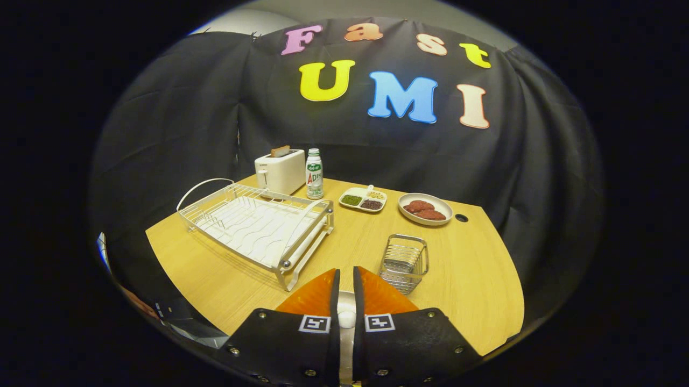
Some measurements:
Question: How much distance separates the camera from the point at (353, 109)? Use mm.
Answer: roughly 770 millimetres

Question: depth of the light wooden table at pixel (473, 280)
Use mm.
Answer: roughly 286 millimetres

Question: I'm wondering how far the light wooden table at pixel (473, 280) is from the point at (202, 177). Use mm.
Answer: roughly 1271 millimetres

Question: What is the true 3D distance from the point at (280, 100) to the point at (241, 106)? Use mm.
Answer: roughly 288 millimetres

